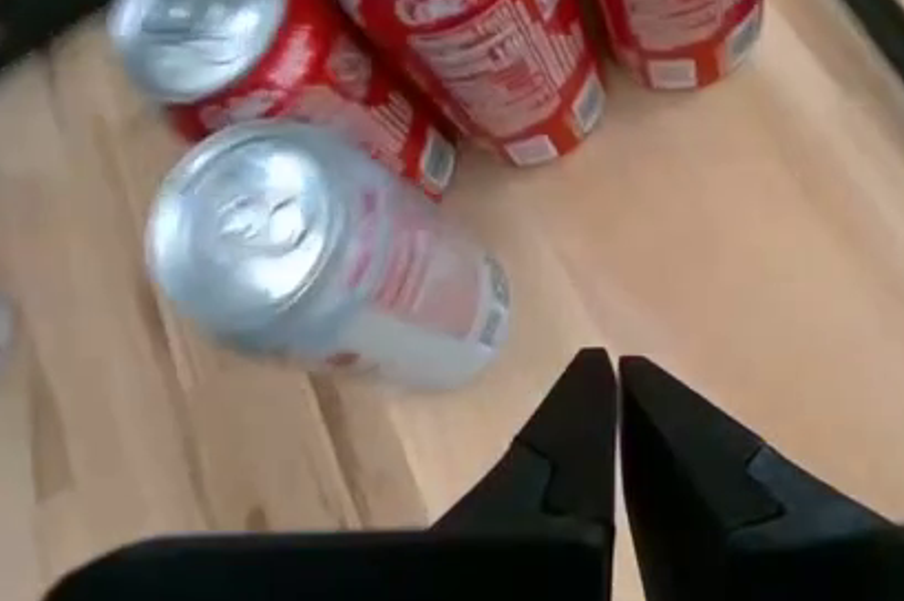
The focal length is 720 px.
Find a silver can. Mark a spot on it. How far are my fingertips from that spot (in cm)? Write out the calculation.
Where the fingertips would meet: at (630, 379), depth ≈ 10.9 cm
Silver can: at (319, 261), depth ≈ 17.0 cm
Forward = object depth - fingertip depth = 17.0 - 10.9 = 6.1 cm
Right of the fingertips ≈ -6.8 cm
Down from the fingertips ≈ -1.7 cm
Total distance = √(forward² + right² + down²) = √(6.1² + (-6.8)² + (-1.7)²) = 9.3 cm
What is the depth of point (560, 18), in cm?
21.8
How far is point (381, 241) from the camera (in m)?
0.181
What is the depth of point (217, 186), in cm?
17.6
